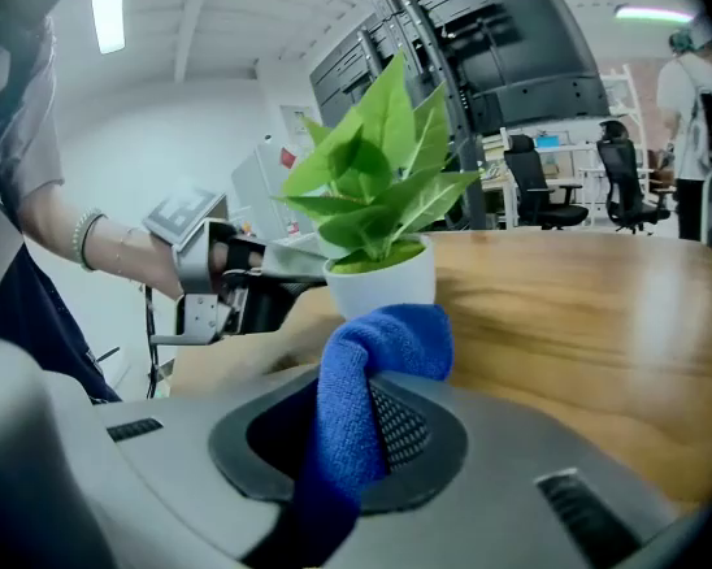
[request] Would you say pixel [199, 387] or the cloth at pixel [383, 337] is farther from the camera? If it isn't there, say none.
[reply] pixel [199, 387]
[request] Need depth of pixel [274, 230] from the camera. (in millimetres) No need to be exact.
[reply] 1491
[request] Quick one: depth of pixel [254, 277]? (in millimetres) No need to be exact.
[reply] 169
